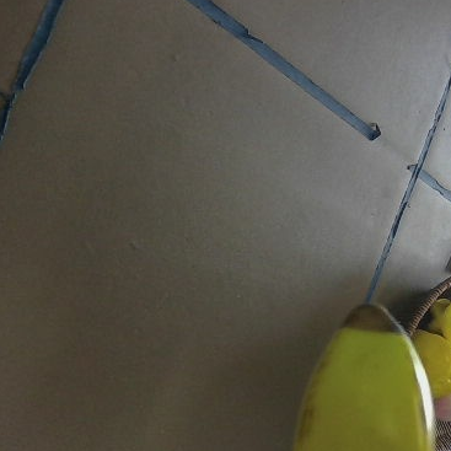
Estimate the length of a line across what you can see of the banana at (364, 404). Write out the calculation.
True size ≈ 3.0 cm
Opposite edges: (302, 404), (431, 404)
Size in the image = 431 − 302 = 129 px
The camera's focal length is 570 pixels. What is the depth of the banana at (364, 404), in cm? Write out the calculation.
Distance from the camera = focal length × true size ÷ size in the image = 570 × 3.0 ÷ 129 = 13.3 cm
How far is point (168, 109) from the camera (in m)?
0.373
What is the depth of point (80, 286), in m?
0.356
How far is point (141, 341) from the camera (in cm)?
39.8
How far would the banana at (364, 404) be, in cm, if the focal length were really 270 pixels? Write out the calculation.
Distance from the camera = focal length × true size ÷ size in the image = 270 × 3.0 ÷ 129 = 6.3 cm
